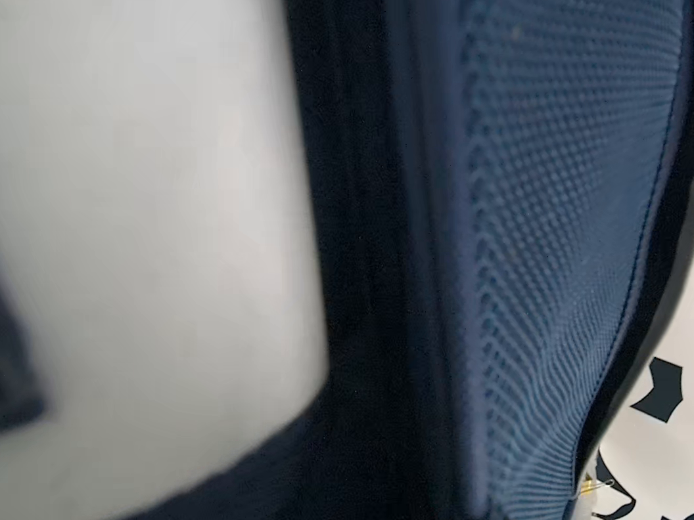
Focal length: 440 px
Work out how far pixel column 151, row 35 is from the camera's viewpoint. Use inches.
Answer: 2.0 in, roughly.
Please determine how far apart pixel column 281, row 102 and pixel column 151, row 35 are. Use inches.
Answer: The distance is about 0.5 in.
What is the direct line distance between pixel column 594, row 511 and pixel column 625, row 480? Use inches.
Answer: 4.0 in
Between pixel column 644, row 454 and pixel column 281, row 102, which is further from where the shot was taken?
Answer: Farther: pixel column 644, row 454
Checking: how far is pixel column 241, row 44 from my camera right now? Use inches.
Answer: I'd say 2.1 in.
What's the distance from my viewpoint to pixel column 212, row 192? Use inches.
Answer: 2.2 in from the camera.
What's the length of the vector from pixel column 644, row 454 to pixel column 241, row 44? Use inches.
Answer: Straight line: 31.4 in.
